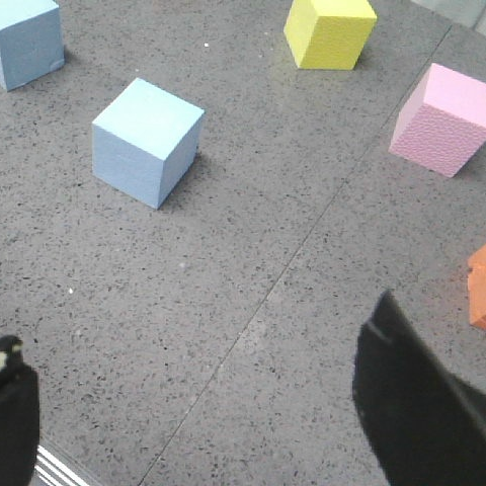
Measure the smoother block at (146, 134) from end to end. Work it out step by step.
Physical span ≈ 8.1 cm
Endpoints: (118, 188), (169, 93)
Span in the image = √((169 - 118)² + (188 - 93)²) = 108 px
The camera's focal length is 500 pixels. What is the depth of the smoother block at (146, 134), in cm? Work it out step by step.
Depth = focal length · physical span / span in the image = 500 · 8.1 / 108 = 37.5 cm
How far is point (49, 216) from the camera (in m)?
0.368
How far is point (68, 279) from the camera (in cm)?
34.1
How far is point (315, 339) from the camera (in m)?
0.341
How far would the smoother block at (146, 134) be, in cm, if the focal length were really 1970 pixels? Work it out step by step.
Depth = focal length · physical span / span in the image = 1970 · 8.1 / 108 = 147.8 cm
